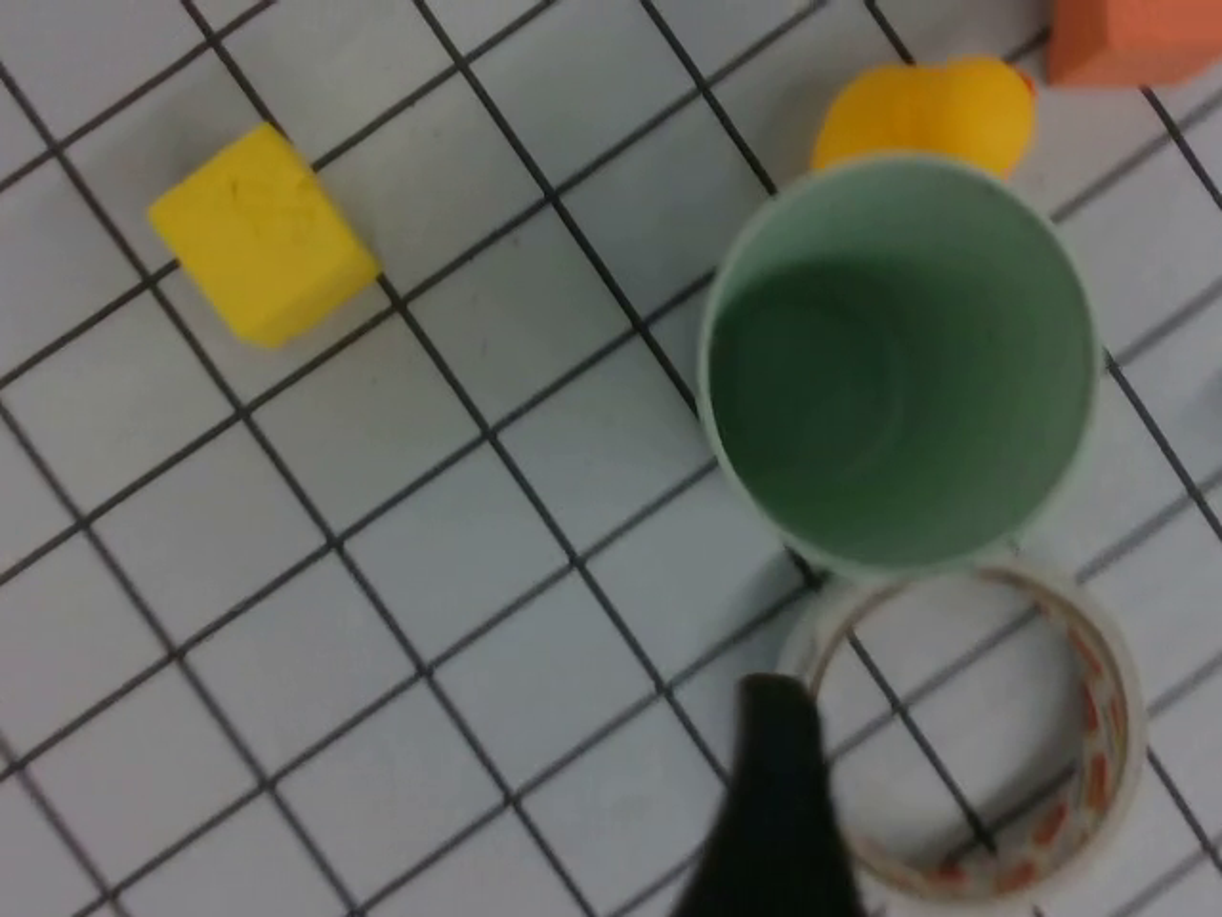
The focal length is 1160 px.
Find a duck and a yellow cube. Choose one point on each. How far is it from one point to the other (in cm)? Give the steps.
Duck: at (925, 113), depth: about 27.5 cm
Yellow cube: at (264, 234), depth: about 28.0 cm
Offset in the image plane: about 15.9 cm
Depth offset = 28.0 - 27.5 = 0.5 cm
Total distance = sqrt(offset in the image plane^2 + depth offset^2) = sqrt(15.9^2 + 0.5^2) = 15.9 cm
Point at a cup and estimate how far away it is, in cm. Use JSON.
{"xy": [900, 365], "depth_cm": 30.3}
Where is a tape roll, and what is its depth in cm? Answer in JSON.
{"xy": [976, 736], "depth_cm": 31.2}
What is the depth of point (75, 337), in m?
0.313
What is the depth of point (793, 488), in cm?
30.6
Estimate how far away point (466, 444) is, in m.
0.316
